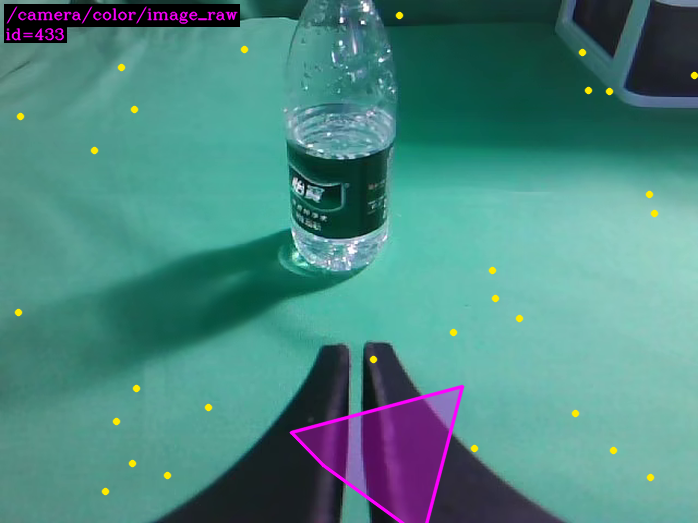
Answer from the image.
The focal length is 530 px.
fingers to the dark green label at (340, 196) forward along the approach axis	17.2 cm
